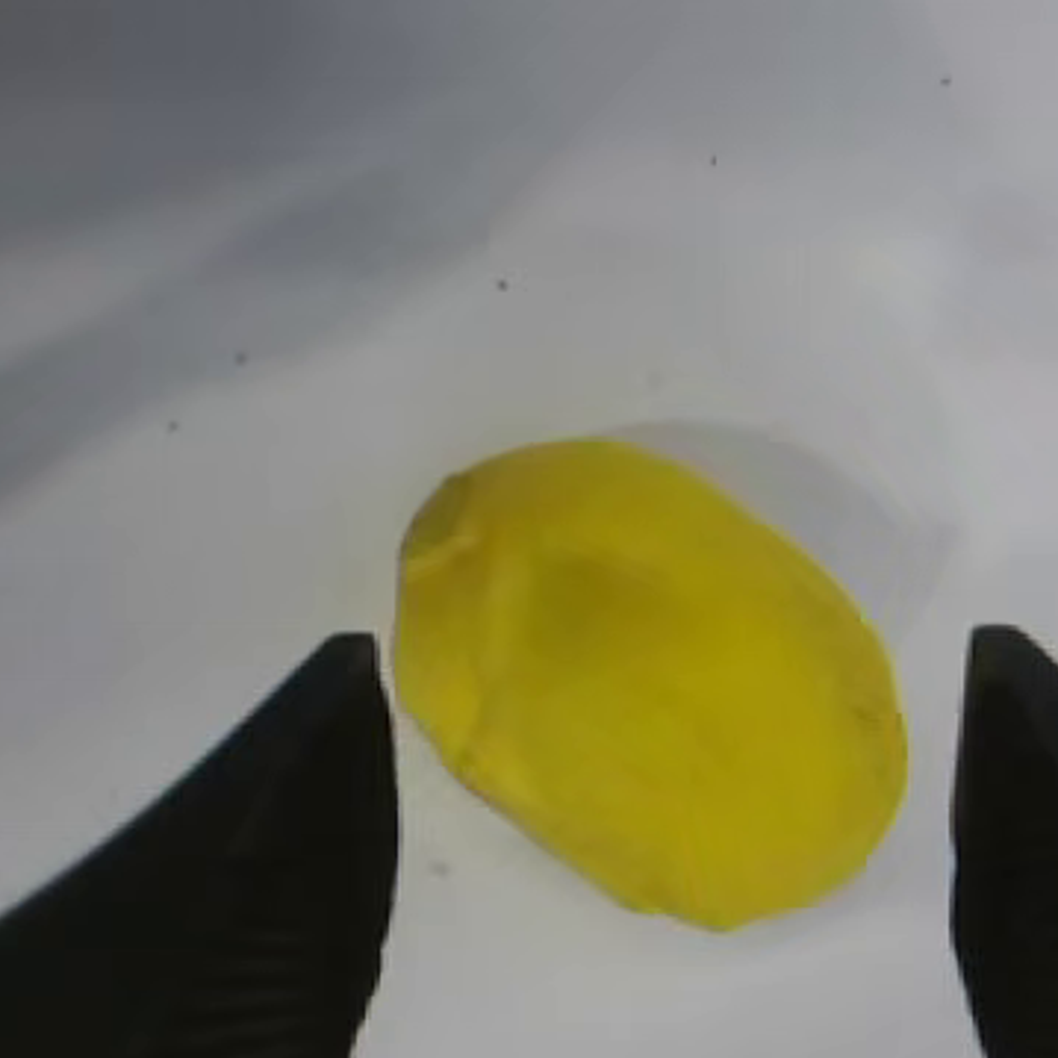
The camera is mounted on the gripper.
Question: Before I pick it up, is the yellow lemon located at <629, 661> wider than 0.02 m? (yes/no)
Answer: Yes

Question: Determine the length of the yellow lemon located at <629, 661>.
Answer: Maybe 0.068 m.

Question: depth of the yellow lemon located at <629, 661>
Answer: The depth is 0.164 m.

